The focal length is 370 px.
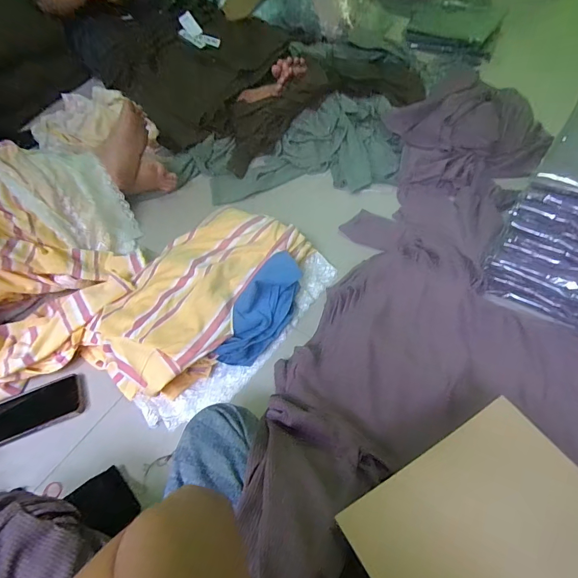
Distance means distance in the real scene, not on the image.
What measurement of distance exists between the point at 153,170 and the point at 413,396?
80.1cm

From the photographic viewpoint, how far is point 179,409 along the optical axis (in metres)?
0.64

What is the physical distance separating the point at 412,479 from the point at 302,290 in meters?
0.43

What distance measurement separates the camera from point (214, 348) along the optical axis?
62.7cm

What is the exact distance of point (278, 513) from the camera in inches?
15.61

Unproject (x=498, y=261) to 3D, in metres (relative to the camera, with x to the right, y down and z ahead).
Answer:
(0.390, -0.048, 0.672)

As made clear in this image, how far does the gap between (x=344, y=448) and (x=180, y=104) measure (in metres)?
1.01

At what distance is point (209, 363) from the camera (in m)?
0.66

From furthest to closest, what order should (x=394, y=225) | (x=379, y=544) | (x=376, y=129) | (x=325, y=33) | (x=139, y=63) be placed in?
(x=325, y=33) → (x=139, y=63) → (x=376, y=129) → (x=394, y=225) → (x=379, y=544)

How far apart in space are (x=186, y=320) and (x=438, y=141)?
0.75m

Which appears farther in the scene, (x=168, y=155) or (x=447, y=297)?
(x=168, y=155)

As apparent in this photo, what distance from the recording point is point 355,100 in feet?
3.62

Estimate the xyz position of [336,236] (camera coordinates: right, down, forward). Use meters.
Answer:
(0.111, -0.114, 0.844)

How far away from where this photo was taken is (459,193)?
860mm

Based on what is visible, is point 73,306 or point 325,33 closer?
point 73,306

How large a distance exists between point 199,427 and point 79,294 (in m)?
0.43

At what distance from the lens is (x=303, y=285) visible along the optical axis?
2.512 feet

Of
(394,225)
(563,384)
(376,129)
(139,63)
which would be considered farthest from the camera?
(139,63)

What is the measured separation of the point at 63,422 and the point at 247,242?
0.45 meters

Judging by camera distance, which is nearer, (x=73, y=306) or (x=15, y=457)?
(x=15, y=457)

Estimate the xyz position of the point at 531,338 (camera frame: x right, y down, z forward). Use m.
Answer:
(0.432, 0.089, 0.629)

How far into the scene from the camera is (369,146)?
39.12 inches

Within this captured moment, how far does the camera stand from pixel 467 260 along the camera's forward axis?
0.70 meters
